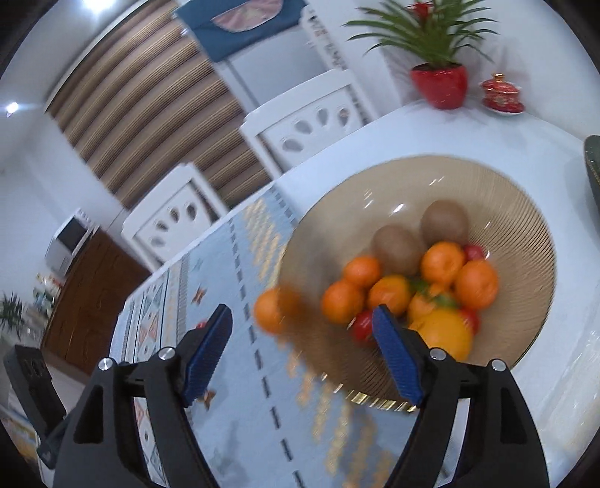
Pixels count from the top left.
From the camera's viewpoint, the closer of the spot at pixel (114, 345) and the green plant located at (439, 86) is the green plant located at (439, 86).
In this image, the depth of the spot at pixel (371, 221) is roughly 28 cm.
The spot at pixel (161, 293) is at a depth of 50 cm.
Depth-wise, of the spot at pixel (124, 294) and the spot at pixel (371, 59), the nearer is the spot at pixel (371, 59).
The range from the camera to the spot at pixel (412, 158) is 25 cm.
